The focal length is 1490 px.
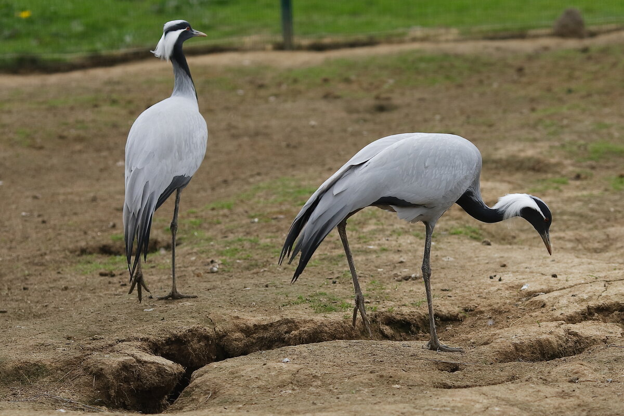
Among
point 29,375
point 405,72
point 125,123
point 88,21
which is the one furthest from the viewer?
point 88,21

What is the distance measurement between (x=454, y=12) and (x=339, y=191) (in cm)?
2509

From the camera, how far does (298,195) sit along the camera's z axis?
51.0ft

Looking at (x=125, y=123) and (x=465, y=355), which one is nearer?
(x=465, y=355)

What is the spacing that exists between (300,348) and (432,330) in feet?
2.66

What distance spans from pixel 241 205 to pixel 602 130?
19.7 feet

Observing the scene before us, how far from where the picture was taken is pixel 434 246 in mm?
12930

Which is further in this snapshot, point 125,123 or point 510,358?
point 125,123

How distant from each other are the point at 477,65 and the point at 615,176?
1029cm

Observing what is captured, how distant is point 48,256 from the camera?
1341cm

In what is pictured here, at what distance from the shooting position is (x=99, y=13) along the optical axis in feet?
106

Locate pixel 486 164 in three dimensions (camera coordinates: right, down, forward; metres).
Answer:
(2.02, -0.51, 17.28)

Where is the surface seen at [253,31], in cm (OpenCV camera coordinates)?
(-117, -352, 2989)

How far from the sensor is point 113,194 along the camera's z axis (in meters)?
16.9

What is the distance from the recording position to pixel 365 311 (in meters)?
10.0

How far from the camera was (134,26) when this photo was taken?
3081 centimetres

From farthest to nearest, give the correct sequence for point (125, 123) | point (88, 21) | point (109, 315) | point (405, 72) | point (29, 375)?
1. point (88, 21)
2. point (405, 72)
3. point (125, 123)
4. point (109, 315)
5. point (29, 375)

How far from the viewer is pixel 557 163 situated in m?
17.1

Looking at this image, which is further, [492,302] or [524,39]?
[524,39]

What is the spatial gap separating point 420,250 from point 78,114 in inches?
419

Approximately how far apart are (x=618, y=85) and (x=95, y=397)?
16.3 metres

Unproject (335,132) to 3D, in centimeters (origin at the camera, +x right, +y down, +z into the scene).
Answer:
(33, -107, 2105)

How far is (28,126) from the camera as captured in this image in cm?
2114
